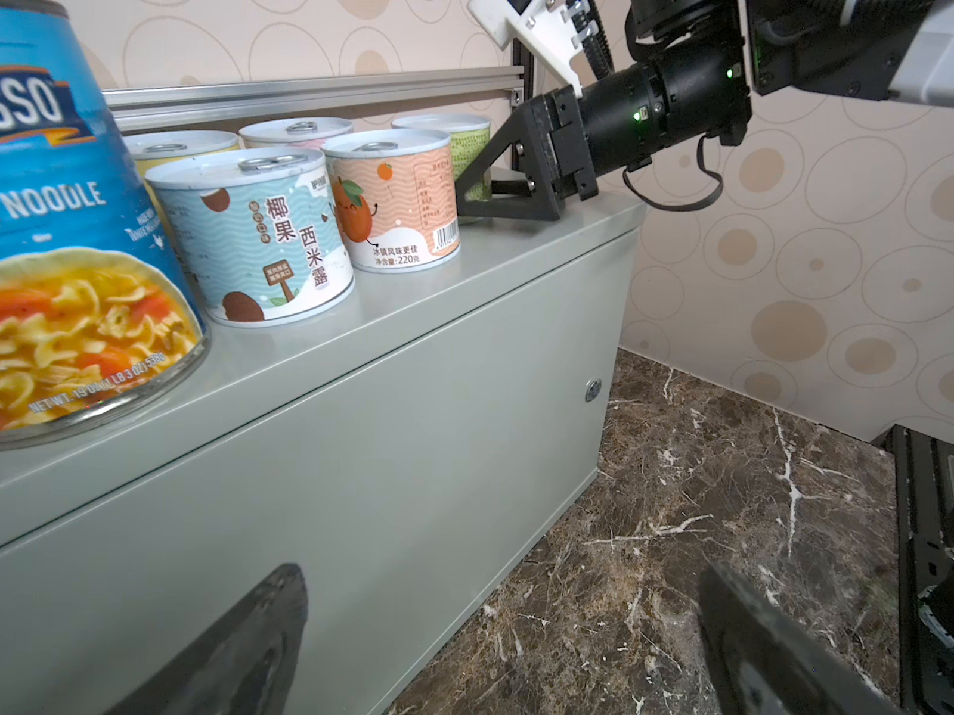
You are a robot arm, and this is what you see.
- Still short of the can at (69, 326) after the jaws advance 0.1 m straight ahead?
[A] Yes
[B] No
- B
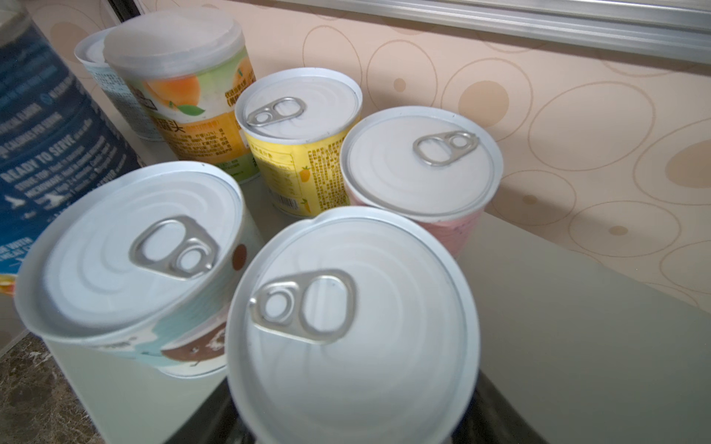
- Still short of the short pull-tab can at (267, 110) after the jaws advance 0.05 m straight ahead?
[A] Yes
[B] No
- A
